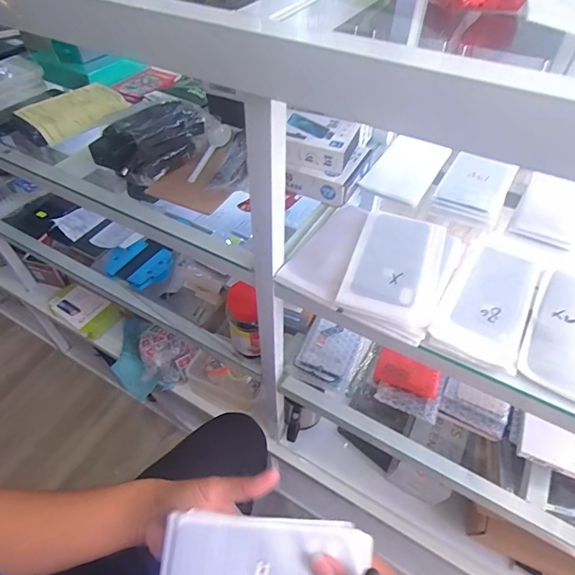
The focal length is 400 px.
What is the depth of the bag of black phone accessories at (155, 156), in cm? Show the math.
Opposite edges: (202, 112), (128, 192)
Real size ≈ 15.5 cm
Apparent size = √((202 - 128)² + (192 - 112)²) = 109 px
Distance from the camera = focal length × real size / apparent size = 400 × 15.5 / 109 = 56.9 cm
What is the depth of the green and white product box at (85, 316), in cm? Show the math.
Opposite edges: (61, 291), (109, 328)
Real size ≈ 15.6 cm
Apparent size = √((109 - 61)² + (328 - 291)²) = 61 px
Distance from the camera = focal length × real size / apparent size = 400 × 15.6 / 61 = 102.3 cm
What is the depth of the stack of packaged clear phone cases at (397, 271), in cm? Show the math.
Opposite edges: (419, 220), (378, 330)
Real size ≈ 13.2 cm
Apparent size = √((419 - 378)² + (330 - 220)²) = 117 px
Distance from the camera = focal length × real size / apparent size = 400 × 13.2 / 117 = 45.1 cm
